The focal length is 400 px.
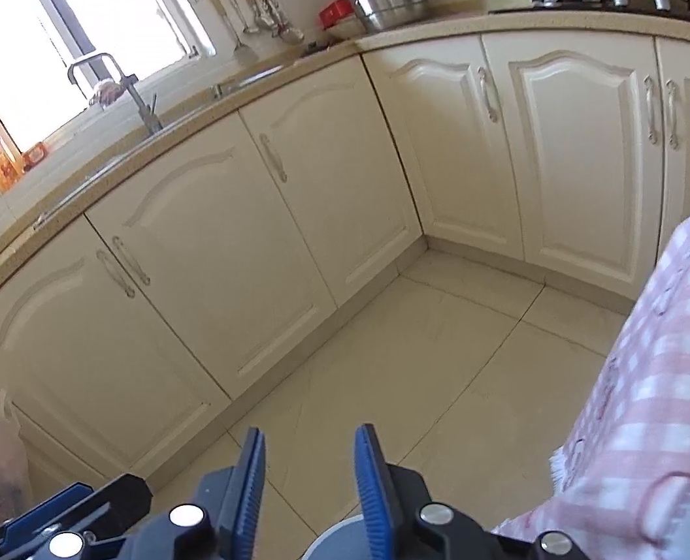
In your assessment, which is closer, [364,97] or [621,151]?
[621,151]

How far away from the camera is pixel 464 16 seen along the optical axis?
2.725 ft

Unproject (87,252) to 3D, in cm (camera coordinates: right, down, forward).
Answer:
(-54.8, -7.8, 74.0)

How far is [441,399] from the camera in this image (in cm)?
96.6

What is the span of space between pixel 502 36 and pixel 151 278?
97.4 centimetres

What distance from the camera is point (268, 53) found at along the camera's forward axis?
1.456 meters

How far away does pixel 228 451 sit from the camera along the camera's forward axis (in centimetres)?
104.7

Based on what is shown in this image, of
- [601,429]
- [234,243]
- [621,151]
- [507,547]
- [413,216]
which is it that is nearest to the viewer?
[507,547]

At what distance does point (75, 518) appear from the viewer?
9.3cm

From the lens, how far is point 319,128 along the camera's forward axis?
104.5 centimetres

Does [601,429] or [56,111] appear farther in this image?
[56,111]

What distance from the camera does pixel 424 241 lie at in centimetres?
144.7

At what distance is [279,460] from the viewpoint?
97.2 cm

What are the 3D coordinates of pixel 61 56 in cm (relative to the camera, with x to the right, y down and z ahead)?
(-100.3, -89.4, 105.4)

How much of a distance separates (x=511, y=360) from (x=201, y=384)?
2.736 ft

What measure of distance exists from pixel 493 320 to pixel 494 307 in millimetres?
58

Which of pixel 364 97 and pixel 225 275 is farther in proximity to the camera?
pixel 364 97

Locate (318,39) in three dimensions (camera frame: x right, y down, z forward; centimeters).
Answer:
(-8.8, -106.4, 154.1)

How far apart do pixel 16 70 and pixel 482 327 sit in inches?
72.12

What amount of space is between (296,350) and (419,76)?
87.8cm

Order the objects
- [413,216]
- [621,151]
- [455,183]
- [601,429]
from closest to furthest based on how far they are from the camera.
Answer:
[601,429] → [621,151] → [455,183] → [413,216]

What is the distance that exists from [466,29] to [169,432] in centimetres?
128.8

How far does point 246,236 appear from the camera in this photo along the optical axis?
39.12 inches
